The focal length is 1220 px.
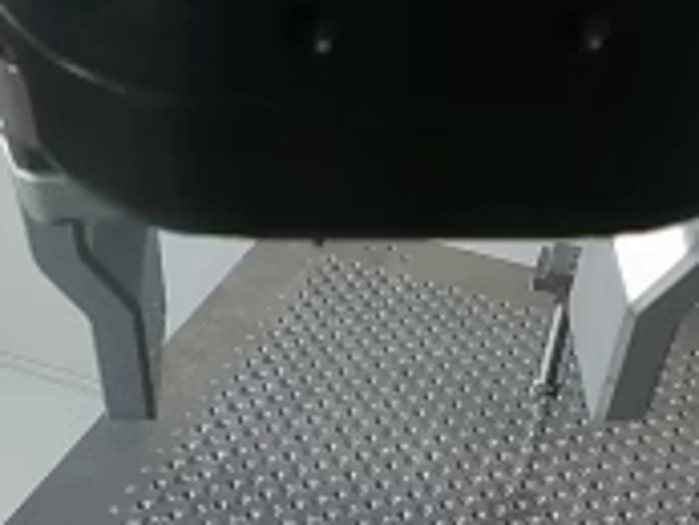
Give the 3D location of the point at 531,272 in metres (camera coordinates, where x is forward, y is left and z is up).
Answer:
(0.973, -0.142, -0.008)

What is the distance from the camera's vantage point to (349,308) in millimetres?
902

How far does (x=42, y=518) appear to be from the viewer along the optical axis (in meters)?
0.678

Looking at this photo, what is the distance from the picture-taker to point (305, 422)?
77.9cm

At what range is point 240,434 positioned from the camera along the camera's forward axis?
2.498ft

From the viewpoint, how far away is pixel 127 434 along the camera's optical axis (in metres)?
0.750

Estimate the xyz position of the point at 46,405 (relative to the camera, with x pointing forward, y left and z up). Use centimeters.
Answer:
(191.7, 48.1, -22.7)

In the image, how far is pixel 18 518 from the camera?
0.676 m

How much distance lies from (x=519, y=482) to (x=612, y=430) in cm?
9.2

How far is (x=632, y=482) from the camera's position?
764mm

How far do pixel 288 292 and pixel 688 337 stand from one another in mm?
296

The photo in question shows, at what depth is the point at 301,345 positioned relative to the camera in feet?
2.801

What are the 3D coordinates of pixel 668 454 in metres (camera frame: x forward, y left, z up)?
(0.792, -0.204, -0.123)

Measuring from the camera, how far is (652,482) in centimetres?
76.6
